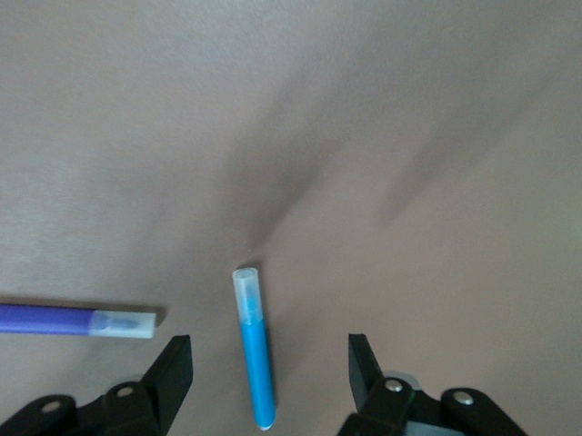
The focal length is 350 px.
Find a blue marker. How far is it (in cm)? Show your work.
Location: (255, 351)
Endpoints: (244, 350), (268, 347)
Size in pixels = √((268 − 244)² + (350 − 347)²) = 24 px
Real size ≈ 1.6 cm
Depth = focal length × real size ÷ size in pixels = 350 × 1.6 ÷ 24 = 23.3 cm
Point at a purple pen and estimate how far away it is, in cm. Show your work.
Location: (78, 321)
Endpoints: (77, 335), (78, 308)
Size in pixels = √((78 − 77)² + (335 − 308)²) = 27 px
Real size ≈ 1.5 cm
Depth = focal length × real size ÷ size in pixels = 350 × 1.5 ÷ 27 = 19.4 cm
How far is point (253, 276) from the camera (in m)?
0.22
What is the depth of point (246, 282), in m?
0.22
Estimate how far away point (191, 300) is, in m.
0.22
